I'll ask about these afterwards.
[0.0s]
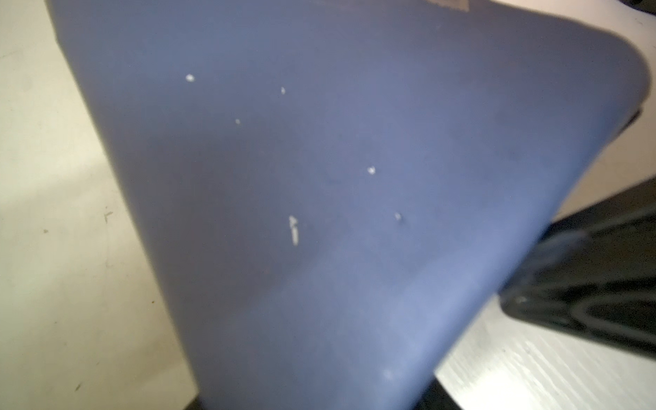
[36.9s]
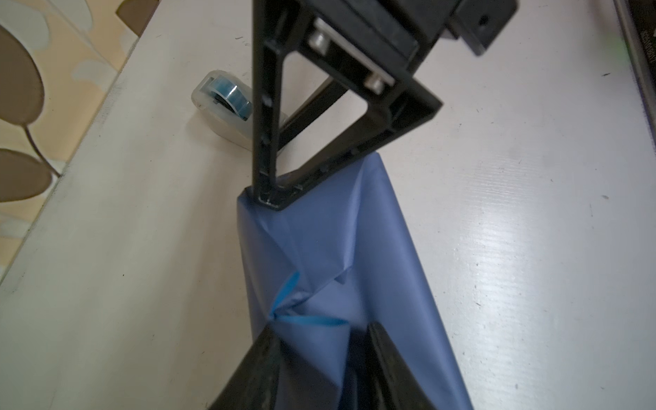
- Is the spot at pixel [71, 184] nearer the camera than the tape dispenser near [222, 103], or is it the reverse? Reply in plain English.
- Of the spot at pixel [71, 184] and the tape dispenser near [222, 103], nearest the camera position is the tape dispenser near [222, 103].
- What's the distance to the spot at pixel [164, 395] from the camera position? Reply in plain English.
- The distance between the camera and the spot at pixel [164, 395] comes out to 8.7 in.
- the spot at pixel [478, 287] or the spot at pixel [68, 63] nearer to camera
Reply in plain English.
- Between the spot at pixel [68, 63] and the spot at pixel [478, 287], the nearer to the camera turns out to be the spot at pixel [478, 287].
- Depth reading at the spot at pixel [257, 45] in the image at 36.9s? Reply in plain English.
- From the lens, the spot at pixel [257, 45] in the image at 36.9s is about 2.5 in away.
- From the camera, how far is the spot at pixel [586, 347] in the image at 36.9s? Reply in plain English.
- The picture puts the spot at pixel [586, 347] in the image at 36.9s at a depth of 7.4 in.
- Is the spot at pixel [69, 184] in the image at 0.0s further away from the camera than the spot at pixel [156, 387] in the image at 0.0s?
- yes
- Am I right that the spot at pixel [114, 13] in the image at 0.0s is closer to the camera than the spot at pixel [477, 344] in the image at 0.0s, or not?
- yes
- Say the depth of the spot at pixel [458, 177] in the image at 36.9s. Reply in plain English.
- From the lens, the spot at pixel [458, 177] in the image at 36.9s is about 9.8 in away.
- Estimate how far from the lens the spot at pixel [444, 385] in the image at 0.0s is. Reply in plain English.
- Relative to the camera, the spot at pixel [444, 385] in the image at 0.0s sits at a depth of 4.1 in.
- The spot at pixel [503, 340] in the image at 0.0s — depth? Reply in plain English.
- The estimated depth of the spot at pixel [503, 340] in the image at 0.0s from the camera is 4.4 in.
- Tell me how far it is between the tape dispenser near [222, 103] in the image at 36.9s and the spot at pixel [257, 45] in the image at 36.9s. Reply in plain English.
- The straight-line distance between the tape dispenser near [222, 103] in the image at 36.9s and the spot at pixel [257, 45] in the image at 36.9s is 9.4 in.
